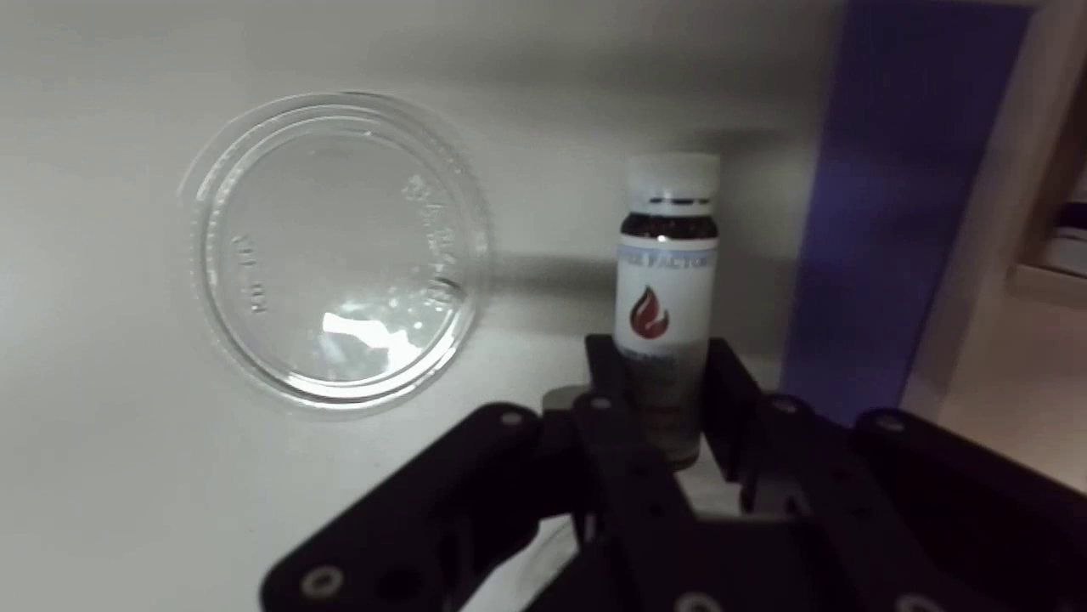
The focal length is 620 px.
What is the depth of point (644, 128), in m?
0.232
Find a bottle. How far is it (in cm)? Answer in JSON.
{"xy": [665, 298], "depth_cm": 14.9}
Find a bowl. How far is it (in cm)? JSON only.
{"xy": [331, 242], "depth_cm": 24.3}
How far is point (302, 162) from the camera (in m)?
0.240
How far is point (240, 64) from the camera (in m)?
0.237
